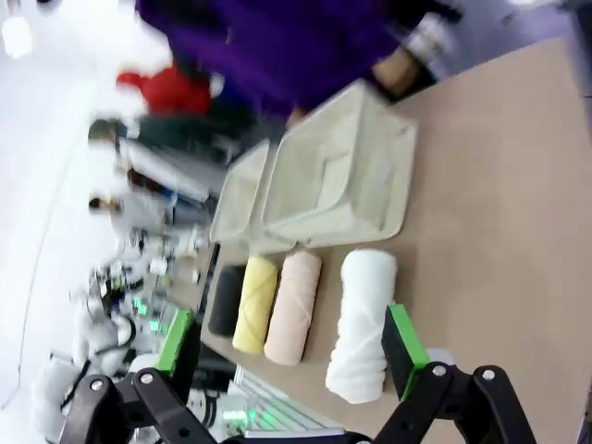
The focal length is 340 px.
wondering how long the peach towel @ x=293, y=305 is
Somewhere around 21.9 centimeters.
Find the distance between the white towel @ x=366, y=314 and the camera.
Maybe 43.4 centimeters.
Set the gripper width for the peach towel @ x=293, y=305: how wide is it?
My estimate is 7.5 centimeters.
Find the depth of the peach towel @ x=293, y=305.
Looks like 61.6 centimeters.
